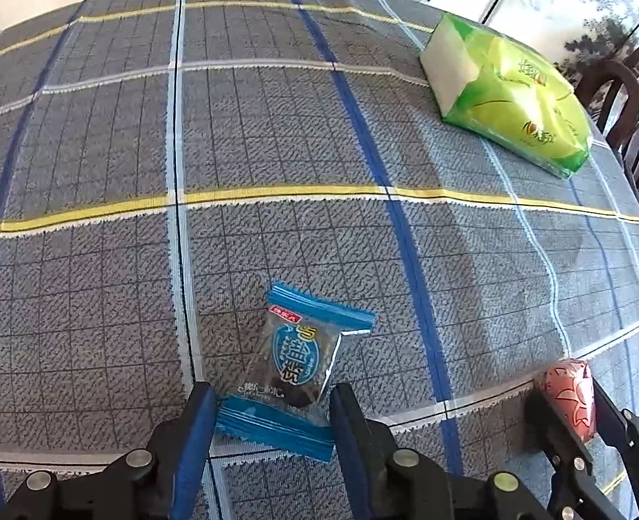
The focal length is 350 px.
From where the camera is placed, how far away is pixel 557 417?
0.13 m

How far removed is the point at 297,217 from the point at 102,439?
0.13m

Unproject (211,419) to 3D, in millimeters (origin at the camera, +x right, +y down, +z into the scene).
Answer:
(-32, 48, 93)

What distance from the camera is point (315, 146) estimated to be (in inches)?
7.09

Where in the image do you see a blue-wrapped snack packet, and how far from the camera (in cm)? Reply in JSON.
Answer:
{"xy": [297, 367], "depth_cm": 11.1}

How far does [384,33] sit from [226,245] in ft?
0.82

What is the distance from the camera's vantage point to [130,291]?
0.13 m

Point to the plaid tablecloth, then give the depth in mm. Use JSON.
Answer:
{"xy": [80, 288], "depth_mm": 121}

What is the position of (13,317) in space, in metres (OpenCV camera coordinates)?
(-0.134, 0.021, 0.107)

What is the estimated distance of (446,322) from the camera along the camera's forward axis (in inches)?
6.19

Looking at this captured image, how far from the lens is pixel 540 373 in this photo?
16.2 centimetres

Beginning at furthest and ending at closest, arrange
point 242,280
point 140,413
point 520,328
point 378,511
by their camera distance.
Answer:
point 520,328
point 242,280
point 140,413
point 378,511

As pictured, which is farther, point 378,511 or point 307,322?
point 307,322

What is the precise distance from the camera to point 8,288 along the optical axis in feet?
0.36

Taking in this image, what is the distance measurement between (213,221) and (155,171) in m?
0.04

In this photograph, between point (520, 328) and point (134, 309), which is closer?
point (134, 309)

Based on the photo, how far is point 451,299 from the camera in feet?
0.54

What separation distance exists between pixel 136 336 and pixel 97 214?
2.47 inches

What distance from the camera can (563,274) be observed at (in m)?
0.20
